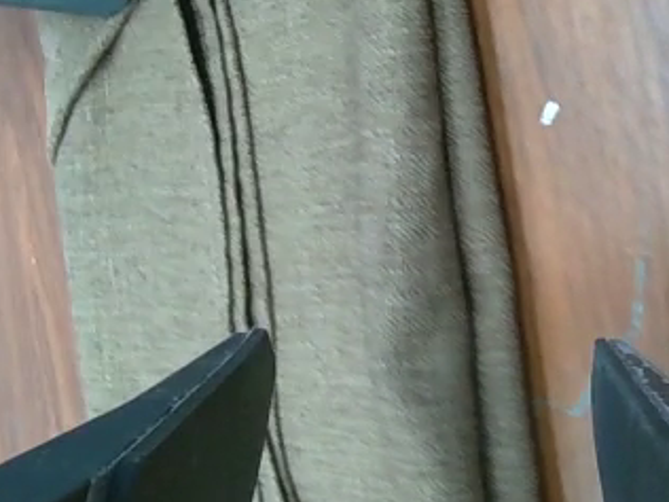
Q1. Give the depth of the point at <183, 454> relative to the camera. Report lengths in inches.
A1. Depth: 4.2 in.

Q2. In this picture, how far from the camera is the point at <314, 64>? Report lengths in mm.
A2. 212 mm or so.

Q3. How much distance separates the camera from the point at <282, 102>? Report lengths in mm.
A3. Its depth is about 223 mm.

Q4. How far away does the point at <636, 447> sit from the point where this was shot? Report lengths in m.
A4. Maybe 0.104 m.

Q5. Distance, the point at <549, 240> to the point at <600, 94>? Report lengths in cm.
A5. I'd say 3.4 cm.

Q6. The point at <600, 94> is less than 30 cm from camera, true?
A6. Yes

